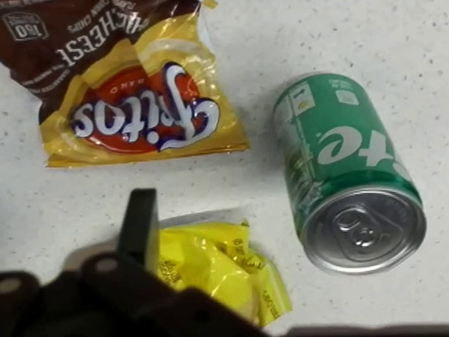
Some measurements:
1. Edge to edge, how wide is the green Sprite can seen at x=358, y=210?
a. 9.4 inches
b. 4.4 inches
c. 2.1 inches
c. 2.1 inches
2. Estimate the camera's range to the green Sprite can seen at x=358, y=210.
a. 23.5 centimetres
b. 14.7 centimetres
a. 23.5 centimetres
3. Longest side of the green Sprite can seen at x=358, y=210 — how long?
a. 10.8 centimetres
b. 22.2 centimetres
a. 10.8 centimetres
